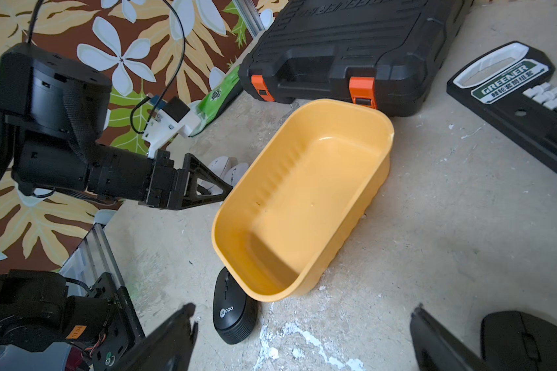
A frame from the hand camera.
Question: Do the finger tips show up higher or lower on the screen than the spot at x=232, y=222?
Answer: lower

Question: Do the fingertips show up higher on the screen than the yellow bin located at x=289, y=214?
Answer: no

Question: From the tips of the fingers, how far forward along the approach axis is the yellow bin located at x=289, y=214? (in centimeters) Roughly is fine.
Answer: 23 cm

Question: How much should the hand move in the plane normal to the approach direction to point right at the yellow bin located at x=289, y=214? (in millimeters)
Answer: 14 mm left and 86 mm down

